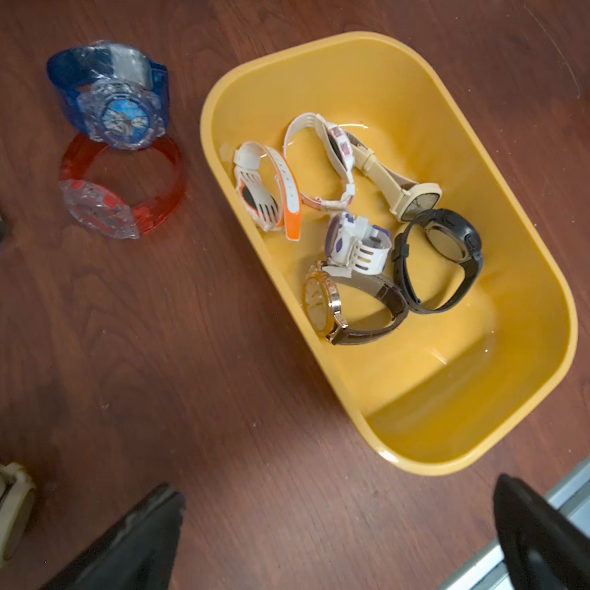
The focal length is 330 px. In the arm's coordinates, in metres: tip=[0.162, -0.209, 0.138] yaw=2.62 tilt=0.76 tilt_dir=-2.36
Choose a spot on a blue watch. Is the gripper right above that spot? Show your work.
Blue watch: pixel (117, 111)
Going straight down, the gripper lands at: (296, 433)
Offset right in the picture ~ -0.112 m
Offset up in the picture ~ 0.171 m
Picture right, in the arm's axes = (cos(yaw), sin(yaw)) = (cos(2.62), sin(2.62)) = (-0.867, 0.498)
Picture up, in the arm's axes = (-sin(yaw), cos(yaw)) = (-0.498, -0.867)
Move = offset right * picture right + offset up * picture up = -0.112 * (-0.867, 0.498) + 0.171 * (-0.498, -0.867) = (0.012, -0.204) m
New position = tip + move = (0.162, -0.209) + (0.012, -0.204) = (0.174, -0.413) m
Distance to move = sqrt(0.012**2 + (-0.204)**2) = 0.204 m
Lined up (within 0.02 m)? 0.204 >= 0.02, so no
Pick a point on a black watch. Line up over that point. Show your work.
Black watch: pixel (452, 234)
Going straight down, the gripper lands at: (296, 433)
Offset right in the picture ~ 0.100 m
Offset up in the picture ~ 0.125 m
Picture right, in the arm's axes = (cos(yaw), sin(yaw)) = (cos(2.62), sin(2.62)) = (-0.867, 0.498)
Picture up, in the arm's axes = (-sin(yaw), cos(yaw)) = (-0.498, -0.867)
Move = offset right * picture right + offset up * picture up = 0.100 * (-0.867, 0.498) + 0.125 * (-0.498, -0.867) = (-0.149, -0.059) m
New position = tip + move = (0.162, -0.209) + (-0.149, -0.059) = (0.013, -0.268) m
Distance to move = sqrt((-0.149)**2 + (-0.059)**2) = 0.160 m
Already lined up (within 0.02 m)? 0.160 >= 0.02, so no
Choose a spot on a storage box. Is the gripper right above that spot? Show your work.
Storage box: pixel (435, 390)
Going straight down, the gripper lands at: (296, 433)
Offset right in the picture ~ 0.098 m
Offset up in the picture ~ 0.025 m
Picture right, in the arm's axes = (cos(yaw), sin(yaw)) = (cos(2.62), sin(2.62)) = (-0.867, 0.498)
Picture up, in the arm's axes = (-sin(yaw), cos(yaw)) = (-0.498, -0.867)
Move = offset right * picture right + offset up * picture up = 0.098 * (-0.867, 0.498) + 0.025 * (-0.498, -0.867) = (-0.097, 0.027) m
New position = tip + move = (0.162, -0.209) + (-0.097, 0.027) = (0.065, -0.182) m
Distance to move = sqrt((-0.097)**2 + 0.027**2) = 0.101 m
Lined up (within 0.02 m)? 0.101 >= 0.02, so no
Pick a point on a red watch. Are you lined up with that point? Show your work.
Red watch: pixel (98, 207)
Going straight down, the gripper lands at: (296, 433)
Offset right in the picture ~ -0.118 m
Offset up in the picture ~ 0.119 m
Picture right, in the arm's axes = (cos(yaw), sin(yaw)) = (cos(2.62), sin(2.62)) = (-0.867, 0.498)
Picture up, in the arm's axes = (-sin(yaw), cos(yaw)) = (-0.498, -0.867)
Move = offset right * picture right + offset up * picture up = -0.118 * (-0.867, 0.498) + 0.119 * (-0.498, -0.867) = (0.043, -0.162) m
New position = tip + move = (0.162, -0.209) + (0.043, -0.162) = (0.205, -0.371) m
Distance to move = sqrt(0.043**2 + (-0.162)**2) = 0.168 m
Lined up (within 0.02 m)? 0.168 >= 0.02, so no
